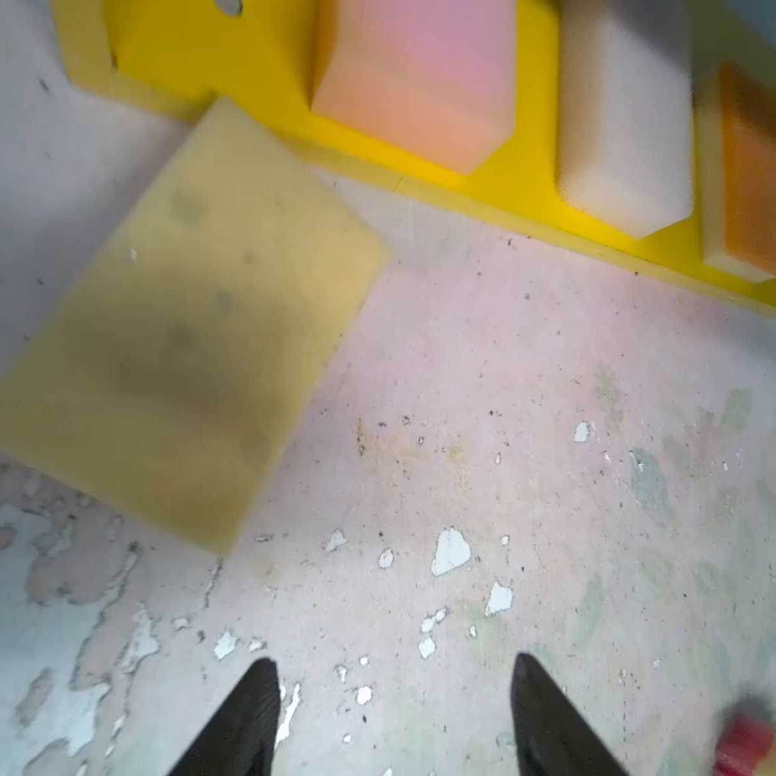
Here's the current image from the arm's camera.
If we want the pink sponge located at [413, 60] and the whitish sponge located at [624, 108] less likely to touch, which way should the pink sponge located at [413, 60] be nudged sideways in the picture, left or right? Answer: Left
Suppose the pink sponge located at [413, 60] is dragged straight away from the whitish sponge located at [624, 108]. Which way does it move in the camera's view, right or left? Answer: Left
